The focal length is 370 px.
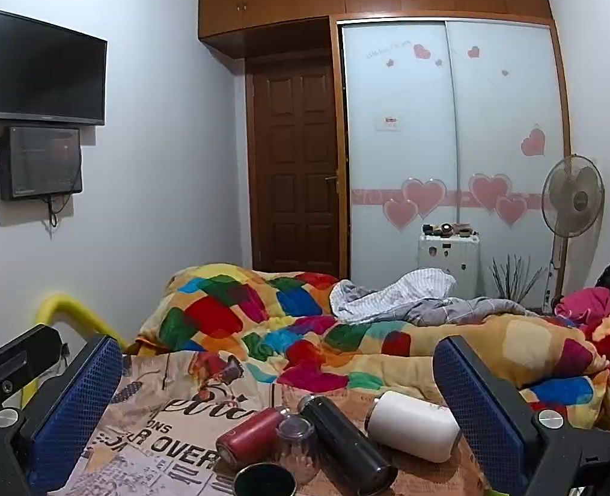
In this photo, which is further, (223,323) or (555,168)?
(555,168)

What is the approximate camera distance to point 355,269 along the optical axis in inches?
97.81

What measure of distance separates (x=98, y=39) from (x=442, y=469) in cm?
201.3

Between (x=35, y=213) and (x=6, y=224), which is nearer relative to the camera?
(x=6, y=224)

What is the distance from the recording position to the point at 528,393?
694mm

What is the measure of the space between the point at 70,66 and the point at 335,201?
220.8cm

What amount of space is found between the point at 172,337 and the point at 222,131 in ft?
7.341

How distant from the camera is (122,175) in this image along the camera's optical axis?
5.868 feet

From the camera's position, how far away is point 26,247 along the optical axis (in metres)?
1.207

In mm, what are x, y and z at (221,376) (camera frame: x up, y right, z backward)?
(-297, -188, -806)

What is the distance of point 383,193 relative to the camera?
2.350 m

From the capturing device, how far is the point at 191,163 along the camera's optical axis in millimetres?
2458

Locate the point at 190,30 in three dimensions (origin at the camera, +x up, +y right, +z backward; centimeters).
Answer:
(158.7, -81.2, -229.5)

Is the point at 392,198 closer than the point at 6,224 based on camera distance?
No

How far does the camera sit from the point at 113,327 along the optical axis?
1728mm

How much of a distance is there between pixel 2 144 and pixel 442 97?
237.3cm

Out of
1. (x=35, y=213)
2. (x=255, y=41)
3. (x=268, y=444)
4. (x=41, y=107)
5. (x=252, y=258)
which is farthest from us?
(x=252, y=258)

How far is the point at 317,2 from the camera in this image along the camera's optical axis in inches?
84.46

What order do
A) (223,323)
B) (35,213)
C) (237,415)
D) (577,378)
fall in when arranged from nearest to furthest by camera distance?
(237,415) → (577,378) → (223,323) → (35,213)

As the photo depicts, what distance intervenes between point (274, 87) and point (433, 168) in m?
1.577

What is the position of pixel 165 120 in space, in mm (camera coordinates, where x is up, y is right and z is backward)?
(802, -868, -2130)

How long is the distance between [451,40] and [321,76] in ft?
3.902

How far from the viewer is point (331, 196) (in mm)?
3020
